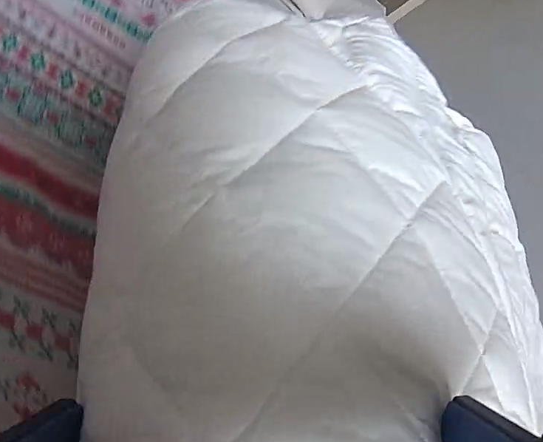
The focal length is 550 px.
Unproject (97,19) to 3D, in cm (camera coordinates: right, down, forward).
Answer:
(-9.8, -11.8, 29.0)

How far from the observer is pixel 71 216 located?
0.190 m

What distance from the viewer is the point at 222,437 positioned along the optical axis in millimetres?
115

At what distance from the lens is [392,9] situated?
2.039 meters

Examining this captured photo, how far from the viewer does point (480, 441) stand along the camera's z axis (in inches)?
4.40

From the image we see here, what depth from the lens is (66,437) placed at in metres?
0.115

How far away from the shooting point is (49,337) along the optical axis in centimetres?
15.2

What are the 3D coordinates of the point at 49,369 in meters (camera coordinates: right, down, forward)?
(-0.064, 0.042, 0.146)

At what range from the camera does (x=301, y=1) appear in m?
0.698

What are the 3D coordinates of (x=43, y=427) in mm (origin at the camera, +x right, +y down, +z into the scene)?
(-50, 44, 106)

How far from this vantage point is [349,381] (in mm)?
128

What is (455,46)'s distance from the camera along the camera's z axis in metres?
1.888
